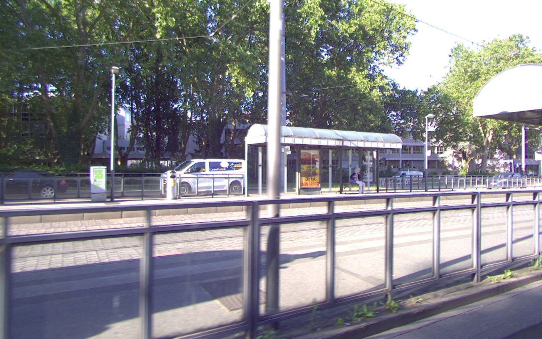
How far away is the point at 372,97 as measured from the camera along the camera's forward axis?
2875cm

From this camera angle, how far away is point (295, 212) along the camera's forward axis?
1143 centimetres

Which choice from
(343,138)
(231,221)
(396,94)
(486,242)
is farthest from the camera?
(396,94)

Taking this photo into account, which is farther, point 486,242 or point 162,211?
point 162,211

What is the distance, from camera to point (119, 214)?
10111mm

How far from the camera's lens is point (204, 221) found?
9.51 m

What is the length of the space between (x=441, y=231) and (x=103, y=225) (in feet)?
24.8

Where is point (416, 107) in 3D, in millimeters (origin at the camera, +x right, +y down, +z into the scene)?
(15995, -6529, 38420)

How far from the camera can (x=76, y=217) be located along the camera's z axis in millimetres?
9450

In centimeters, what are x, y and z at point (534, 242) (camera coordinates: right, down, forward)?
(400, 107, 537)

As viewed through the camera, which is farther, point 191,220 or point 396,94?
point 396,94

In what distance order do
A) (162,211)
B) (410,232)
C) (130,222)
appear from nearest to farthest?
1. (410,232)
2. (130,222)
3. (162,211)

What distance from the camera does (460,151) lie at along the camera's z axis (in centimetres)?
7539

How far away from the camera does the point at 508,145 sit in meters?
61.5

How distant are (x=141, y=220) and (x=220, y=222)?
2170mm

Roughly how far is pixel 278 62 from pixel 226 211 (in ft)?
30.4

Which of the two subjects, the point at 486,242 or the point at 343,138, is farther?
the point at 343,138

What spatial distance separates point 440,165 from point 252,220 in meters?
77.9

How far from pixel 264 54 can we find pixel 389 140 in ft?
53.7

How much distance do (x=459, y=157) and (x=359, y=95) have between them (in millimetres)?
57953

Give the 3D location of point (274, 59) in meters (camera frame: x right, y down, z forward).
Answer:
(0.02, -0.80, 2.60)

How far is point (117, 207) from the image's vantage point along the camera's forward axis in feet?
33.1

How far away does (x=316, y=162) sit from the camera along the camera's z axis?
56.8ft
